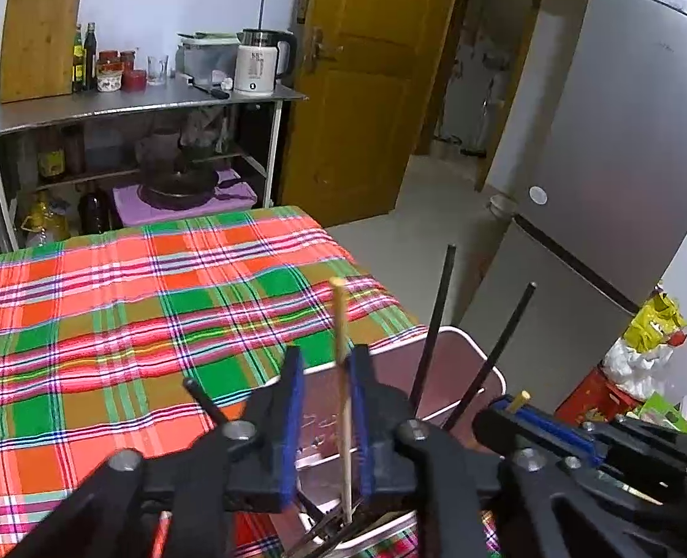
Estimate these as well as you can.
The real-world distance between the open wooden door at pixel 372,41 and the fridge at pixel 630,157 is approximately 115 cm.
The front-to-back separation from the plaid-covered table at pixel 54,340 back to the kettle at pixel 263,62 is 77 cm.
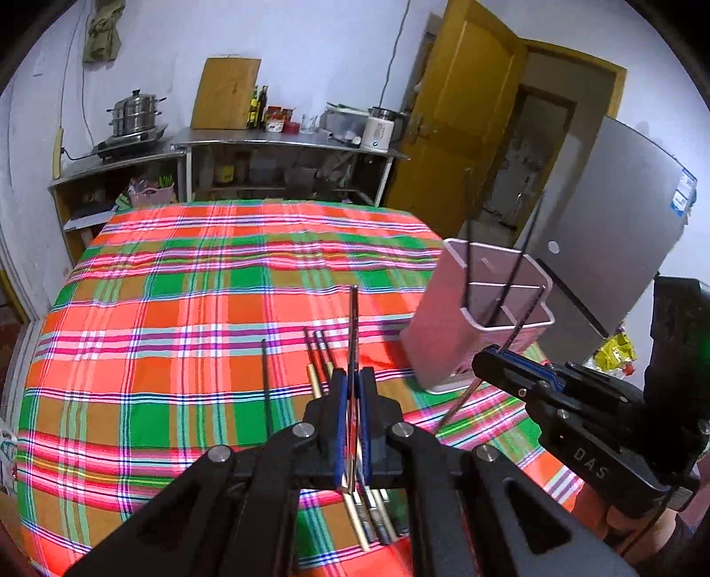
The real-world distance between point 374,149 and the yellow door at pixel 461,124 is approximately 69 cm.
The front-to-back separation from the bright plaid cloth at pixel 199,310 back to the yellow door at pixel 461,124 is 105 cm.
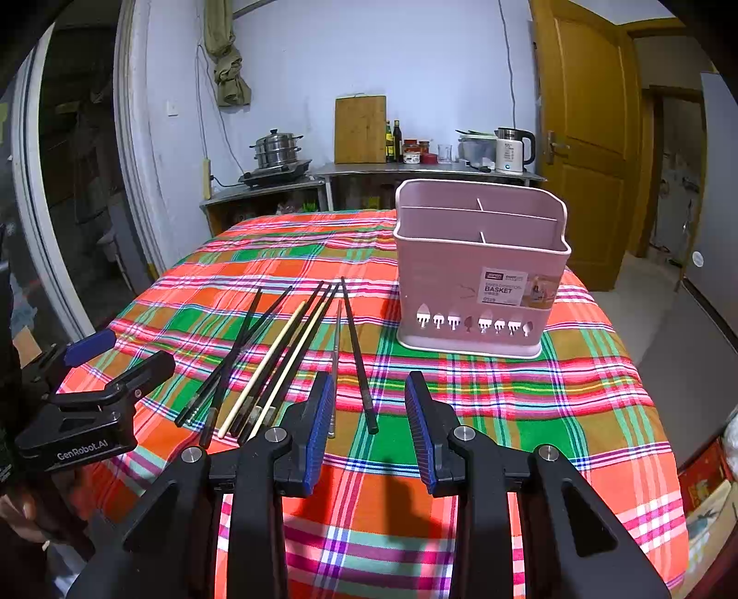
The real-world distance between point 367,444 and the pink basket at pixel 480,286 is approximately 15 cm.
